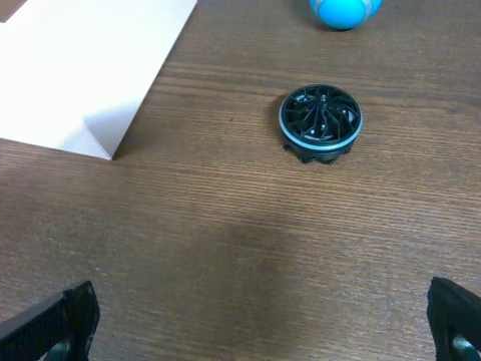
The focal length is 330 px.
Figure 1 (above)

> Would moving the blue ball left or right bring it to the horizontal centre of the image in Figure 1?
left
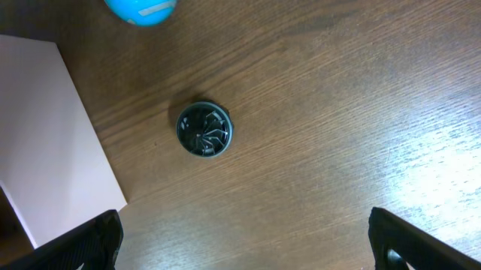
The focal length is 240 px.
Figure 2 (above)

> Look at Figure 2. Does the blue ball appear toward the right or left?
left
